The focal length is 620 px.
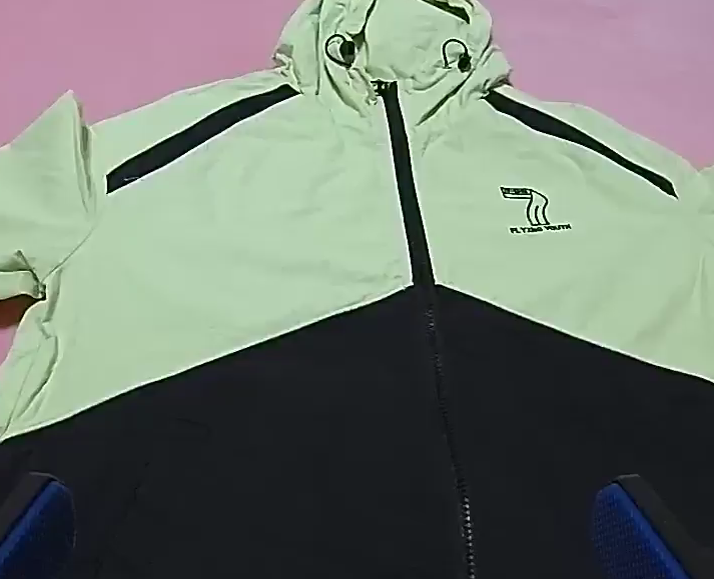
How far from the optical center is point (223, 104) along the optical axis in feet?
1.747

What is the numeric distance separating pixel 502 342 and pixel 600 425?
8.2 cm

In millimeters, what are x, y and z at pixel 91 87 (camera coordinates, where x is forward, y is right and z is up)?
(580, -275, 214)

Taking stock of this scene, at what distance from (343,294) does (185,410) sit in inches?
5.08

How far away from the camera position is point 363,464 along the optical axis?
0.314 metres

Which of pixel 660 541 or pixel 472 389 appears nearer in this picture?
pixel 660 541

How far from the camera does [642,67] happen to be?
2.168ft

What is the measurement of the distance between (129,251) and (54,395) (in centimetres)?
12.2

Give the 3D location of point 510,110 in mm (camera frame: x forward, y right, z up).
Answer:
(546, 143, 167)

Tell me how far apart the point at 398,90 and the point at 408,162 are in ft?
0.340

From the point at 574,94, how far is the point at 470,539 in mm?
487

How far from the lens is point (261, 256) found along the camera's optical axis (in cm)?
42.0

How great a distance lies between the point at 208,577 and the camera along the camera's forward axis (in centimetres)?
26.9

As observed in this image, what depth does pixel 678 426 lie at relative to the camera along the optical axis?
0.335 meters

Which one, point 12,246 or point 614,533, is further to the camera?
point 12,246

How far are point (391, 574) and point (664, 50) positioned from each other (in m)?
0.732

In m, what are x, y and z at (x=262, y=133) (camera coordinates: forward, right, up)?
(0.509, -0.079, 0.133)

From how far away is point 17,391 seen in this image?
33.2cm

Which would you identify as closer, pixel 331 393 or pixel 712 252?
pixel 331 393

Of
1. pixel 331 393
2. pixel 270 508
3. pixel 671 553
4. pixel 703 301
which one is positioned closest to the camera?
pixel 671 553

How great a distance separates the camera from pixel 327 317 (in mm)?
383

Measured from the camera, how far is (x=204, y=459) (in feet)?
1.019

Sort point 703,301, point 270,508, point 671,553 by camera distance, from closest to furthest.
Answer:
point 671,553
point 270,508
point 703,301
